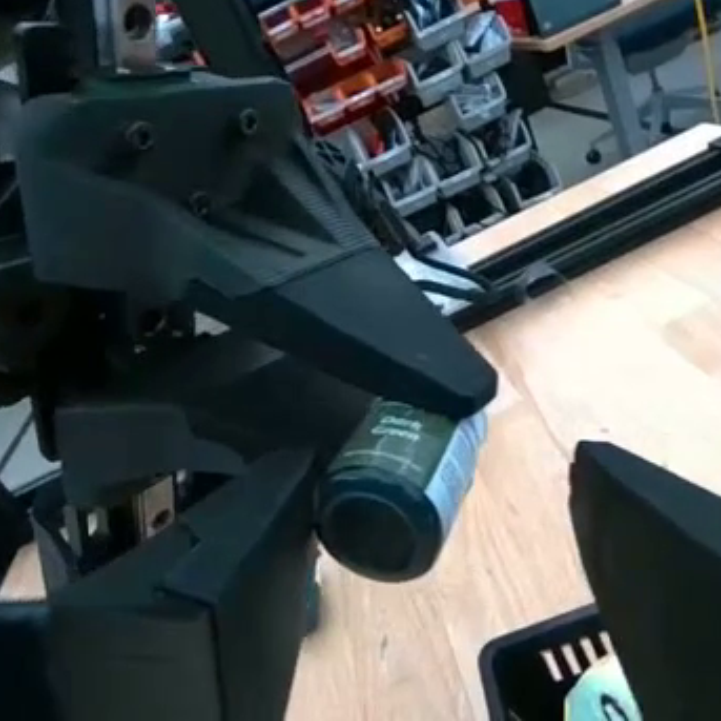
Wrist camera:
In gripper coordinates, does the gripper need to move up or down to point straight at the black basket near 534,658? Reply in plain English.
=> For pointing at the black basket near 534,658, the required vertical shift in the tool frame is down.
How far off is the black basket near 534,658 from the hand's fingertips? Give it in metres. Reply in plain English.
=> Measured from the fingertips, the black basket near 534,658 is 0.15 m away.
